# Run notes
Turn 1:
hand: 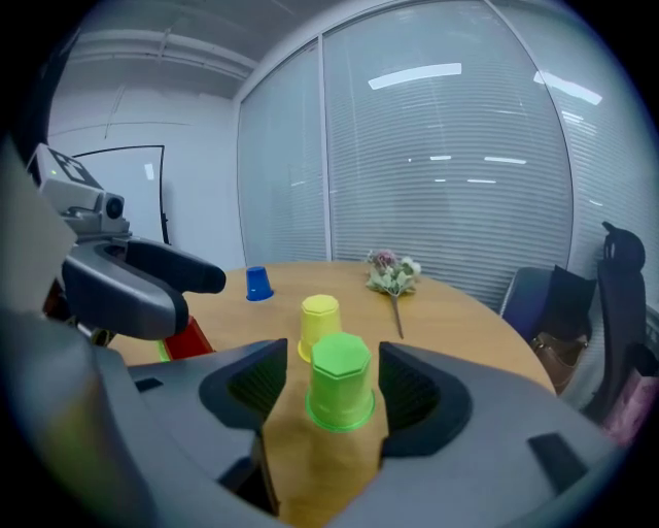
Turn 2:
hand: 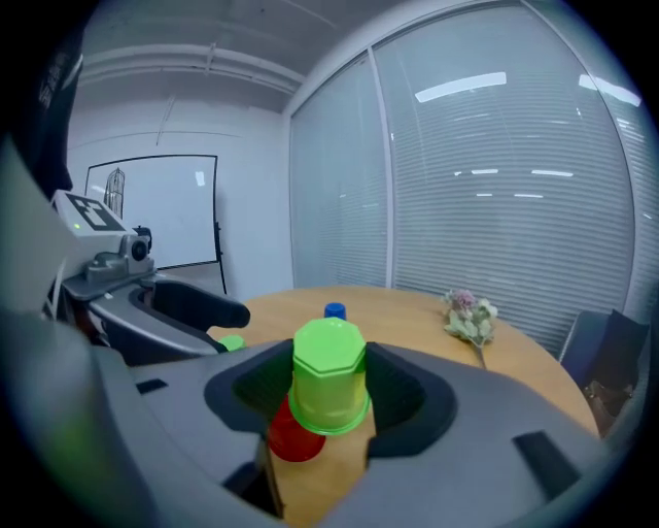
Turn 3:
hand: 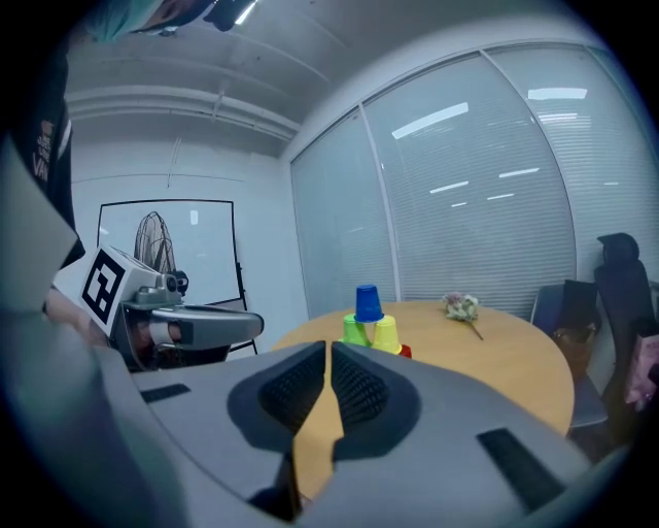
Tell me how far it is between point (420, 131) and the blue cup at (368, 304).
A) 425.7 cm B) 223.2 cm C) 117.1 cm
C) 117.1 cm
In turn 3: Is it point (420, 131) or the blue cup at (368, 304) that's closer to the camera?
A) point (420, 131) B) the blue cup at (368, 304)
B) the blue cup at (368, 304)
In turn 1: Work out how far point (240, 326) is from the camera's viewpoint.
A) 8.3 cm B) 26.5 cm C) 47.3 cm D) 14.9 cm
B) 26.5 cm
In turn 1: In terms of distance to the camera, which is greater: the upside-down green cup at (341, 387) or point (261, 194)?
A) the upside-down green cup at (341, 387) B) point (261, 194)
B) point (261, 194)
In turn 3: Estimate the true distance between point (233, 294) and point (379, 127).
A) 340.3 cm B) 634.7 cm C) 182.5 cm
C) 182.5 cm
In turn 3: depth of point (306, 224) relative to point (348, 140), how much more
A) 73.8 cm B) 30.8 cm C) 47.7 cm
C) 47.7 cm
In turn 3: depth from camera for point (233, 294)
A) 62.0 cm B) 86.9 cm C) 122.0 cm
C) 122.0 cm
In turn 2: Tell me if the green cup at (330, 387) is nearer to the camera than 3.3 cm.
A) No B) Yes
A) No
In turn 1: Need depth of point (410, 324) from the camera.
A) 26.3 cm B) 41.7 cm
A) 26.3 cm
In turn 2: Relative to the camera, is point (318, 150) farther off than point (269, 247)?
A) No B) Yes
A) No
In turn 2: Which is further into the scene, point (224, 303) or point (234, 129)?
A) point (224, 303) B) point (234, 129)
B) point (234, 129)
